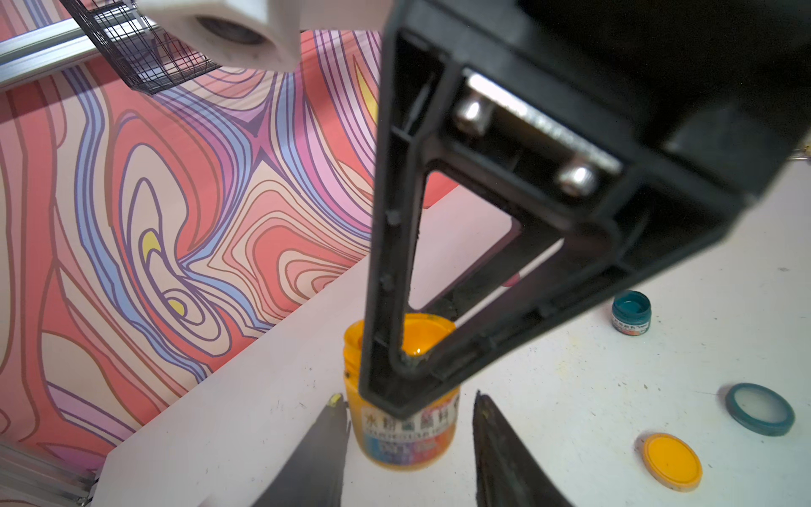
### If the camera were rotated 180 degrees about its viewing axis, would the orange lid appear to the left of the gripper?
yes

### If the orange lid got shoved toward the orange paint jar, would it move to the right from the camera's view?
no

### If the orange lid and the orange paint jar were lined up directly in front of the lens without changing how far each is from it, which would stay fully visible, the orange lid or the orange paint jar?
the orange paint jar

